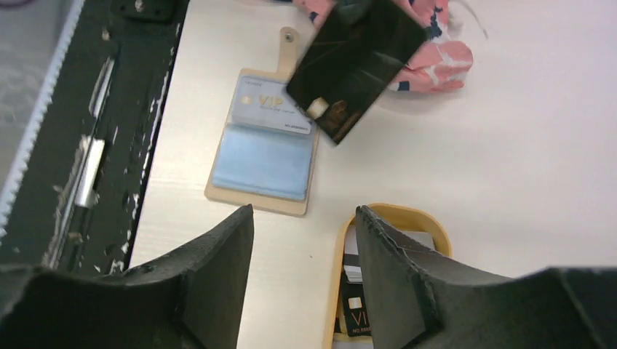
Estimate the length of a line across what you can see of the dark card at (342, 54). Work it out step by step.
True span ≈ 5.0 cm
Edge pixels: (317, 33), (384, 89)
Span in the image = √((384 - 317)² + (89 - 33)²) = 87 px
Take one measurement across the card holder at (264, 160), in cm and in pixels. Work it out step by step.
True span ≈ 20.4 cm
Edge pixels: (254, 206), (288, 27)
Span in the image = √((288 - 254)² + (206 - 27)²) = 182 px
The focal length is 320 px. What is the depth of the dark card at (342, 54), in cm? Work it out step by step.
Depth = focal length × true span / span in the image = 320 × 5.0 / 87 = 18.4 cm
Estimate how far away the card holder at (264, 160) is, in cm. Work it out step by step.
Depth = focal length × true span / span in the image = 320 × 20.4 / 182 = 35.9 cm
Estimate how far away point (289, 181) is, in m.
0.33
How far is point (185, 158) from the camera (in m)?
0.33
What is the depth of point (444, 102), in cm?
38.2
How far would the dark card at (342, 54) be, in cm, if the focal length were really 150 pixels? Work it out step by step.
Depth = focal length × true span / span in the image = 150 × 5.0 / 87 = 8.6 cm
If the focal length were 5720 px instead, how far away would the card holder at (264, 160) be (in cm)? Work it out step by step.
Depth = focal length × true span / span in the image = 5720 × 20.4 / 182 = 641.1 cm
